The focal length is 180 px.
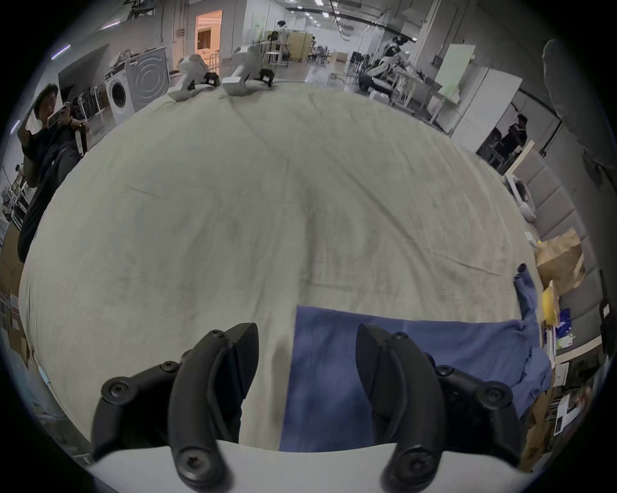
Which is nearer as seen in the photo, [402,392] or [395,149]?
[402,392]

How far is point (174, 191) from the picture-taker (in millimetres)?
187

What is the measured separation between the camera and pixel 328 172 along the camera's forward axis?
24.3cm

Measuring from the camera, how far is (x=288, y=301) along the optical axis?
0.150m

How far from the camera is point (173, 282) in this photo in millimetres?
138

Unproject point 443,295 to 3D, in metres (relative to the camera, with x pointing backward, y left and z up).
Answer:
(-0.177, -0.163, -0.058)

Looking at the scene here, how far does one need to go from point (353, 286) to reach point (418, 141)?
1.684ft

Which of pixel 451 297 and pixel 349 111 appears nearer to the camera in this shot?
pixel 451 297

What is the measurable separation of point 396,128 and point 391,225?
0.421 m

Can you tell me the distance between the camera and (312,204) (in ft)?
0.679

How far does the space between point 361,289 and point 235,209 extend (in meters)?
0.155

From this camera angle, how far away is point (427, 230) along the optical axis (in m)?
0.224

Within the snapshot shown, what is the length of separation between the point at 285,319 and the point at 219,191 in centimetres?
16.4

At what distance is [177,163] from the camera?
0.212 metres

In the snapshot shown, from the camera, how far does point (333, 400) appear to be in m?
0.113

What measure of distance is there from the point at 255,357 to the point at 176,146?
1.133 feet

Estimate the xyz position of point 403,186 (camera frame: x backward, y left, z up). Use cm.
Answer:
(-26.5, -15.7, 10.1)

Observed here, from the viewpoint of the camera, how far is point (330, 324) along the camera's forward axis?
0.475 ft

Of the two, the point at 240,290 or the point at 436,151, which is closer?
the point at 240,290

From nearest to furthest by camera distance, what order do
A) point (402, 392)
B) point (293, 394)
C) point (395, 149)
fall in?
point (402, 392) < point (293, 394) < point (395, 149)

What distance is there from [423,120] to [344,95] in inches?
134.01

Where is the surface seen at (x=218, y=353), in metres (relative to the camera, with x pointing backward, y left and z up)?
(-0.068, 0.041, -0.049)

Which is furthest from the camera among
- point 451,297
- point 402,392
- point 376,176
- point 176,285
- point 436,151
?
point 436,151
